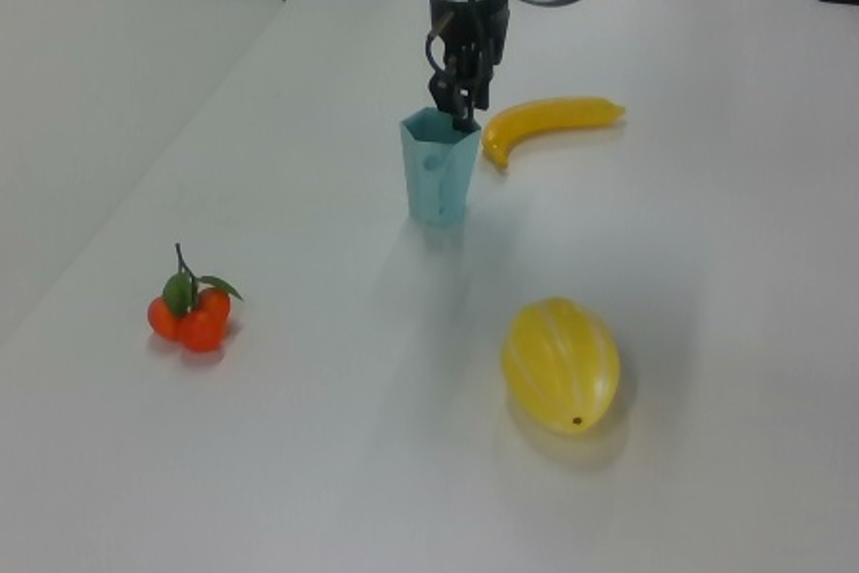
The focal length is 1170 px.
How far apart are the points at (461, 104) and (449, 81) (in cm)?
3.7
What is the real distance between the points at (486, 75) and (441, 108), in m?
0.073
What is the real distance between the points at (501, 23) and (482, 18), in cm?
2.9
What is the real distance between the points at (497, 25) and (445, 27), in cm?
4.9
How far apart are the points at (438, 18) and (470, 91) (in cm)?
9.2
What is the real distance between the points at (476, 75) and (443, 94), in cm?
4.3
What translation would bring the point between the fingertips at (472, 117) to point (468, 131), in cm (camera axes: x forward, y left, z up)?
-1.9, 0.7, -1.6
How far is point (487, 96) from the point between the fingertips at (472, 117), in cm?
2.7
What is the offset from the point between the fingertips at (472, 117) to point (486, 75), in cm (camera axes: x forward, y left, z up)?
-2.7, -0.9, 4.0
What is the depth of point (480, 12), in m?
1.090
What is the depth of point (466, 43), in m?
1.115
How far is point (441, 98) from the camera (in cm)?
115.2
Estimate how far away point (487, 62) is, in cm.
118.7
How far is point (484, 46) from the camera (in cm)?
116.5
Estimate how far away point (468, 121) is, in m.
1.207
